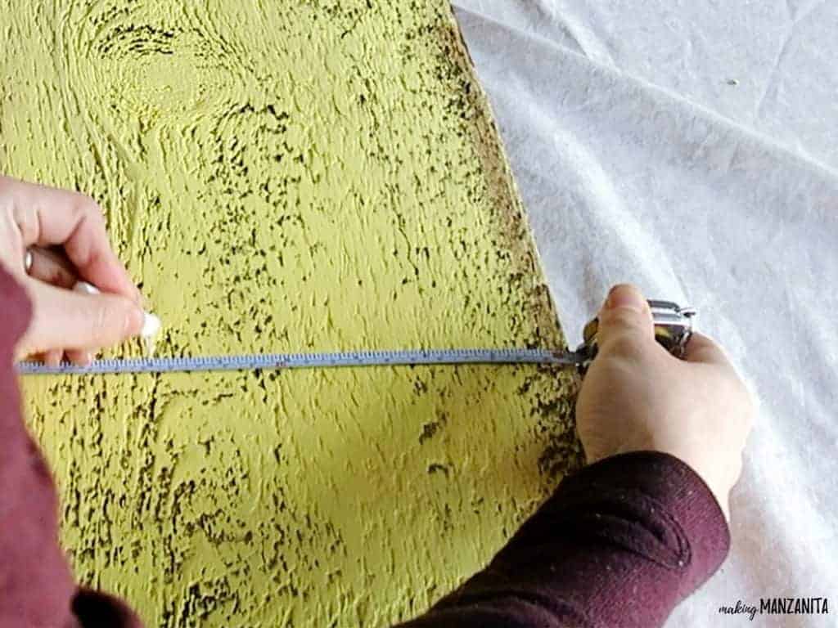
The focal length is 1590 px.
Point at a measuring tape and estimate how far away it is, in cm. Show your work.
Location: (661, 316)
Endpoints: (18, 371), (691, 330)
Span in pixels = sqrt((691 - 18)**2 + (371 - 330)**2) = 674 px
True span ~ 35.0 cm
Depth = focal length * true span / span in pixels = 1590 * 35.0 / 674 = 82.6 cm
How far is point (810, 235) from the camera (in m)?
0.984
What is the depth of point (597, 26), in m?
1.081
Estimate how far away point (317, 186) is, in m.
0.876
